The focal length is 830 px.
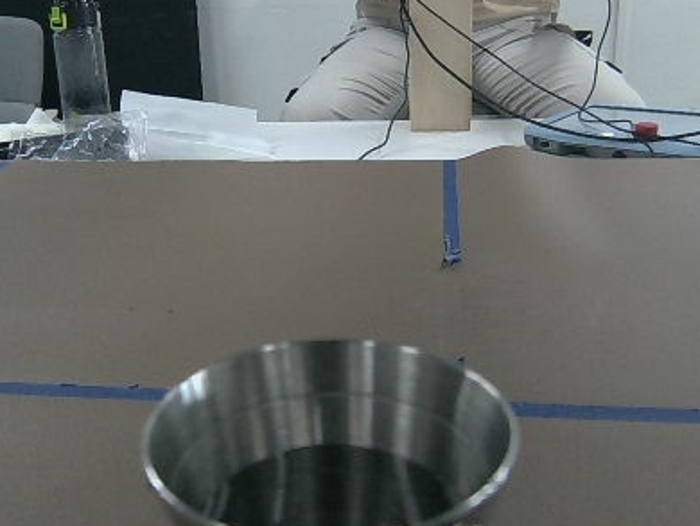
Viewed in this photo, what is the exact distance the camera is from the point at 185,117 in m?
1.164

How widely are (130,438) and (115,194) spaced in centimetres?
35.8

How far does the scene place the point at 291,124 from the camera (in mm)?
1392

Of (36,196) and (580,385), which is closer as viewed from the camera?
(580,385)

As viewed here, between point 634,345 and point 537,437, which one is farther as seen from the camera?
point 634,345

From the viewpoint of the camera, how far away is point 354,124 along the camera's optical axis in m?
1.377

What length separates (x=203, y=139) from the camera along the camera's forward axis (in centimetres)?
115.2

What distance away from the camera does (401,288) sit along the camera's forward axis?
0.451 metres

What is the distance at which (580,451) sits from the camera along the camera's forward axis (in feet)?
1.009

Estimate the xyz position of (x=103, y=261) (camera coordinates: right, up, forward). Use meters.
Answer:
(-0.150, 0.001, 0.501)

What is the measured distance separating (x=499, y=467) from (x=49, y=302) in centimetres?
38.2

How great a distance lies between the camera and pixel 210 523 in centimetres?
9.9

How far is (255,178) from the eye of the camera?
0.675 m

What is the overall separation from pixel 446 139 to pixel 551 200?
2.220 feet

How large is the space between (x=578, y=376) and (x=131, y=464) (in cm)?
18.6

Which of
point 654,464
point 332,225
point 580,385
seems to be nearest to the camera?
point 654,464

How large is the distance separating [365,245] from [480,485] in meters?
0.399

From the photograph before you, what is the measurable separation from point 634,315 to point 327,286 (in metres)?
0.156

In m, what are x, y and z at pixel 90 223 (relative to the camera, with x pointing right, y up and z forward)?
(-0.181, 0.028, 0.575)

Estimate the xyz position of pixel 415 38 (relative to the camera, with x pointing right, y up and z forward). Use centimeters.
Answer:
(9.9, 33.9, 125.0)

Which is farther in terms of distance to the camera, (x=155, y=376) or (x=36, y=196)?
(x=36, y=196)

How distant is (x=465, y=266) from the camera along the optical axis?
479 mm

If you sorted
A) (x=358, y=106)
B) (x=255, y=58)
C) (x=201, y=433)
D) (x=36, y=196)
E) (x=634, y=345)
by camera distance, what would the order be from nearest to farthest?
(x=201, y=433), (x=634, y=345), (x=36, y=196), (x=358, y=106), (x=255, y=58)
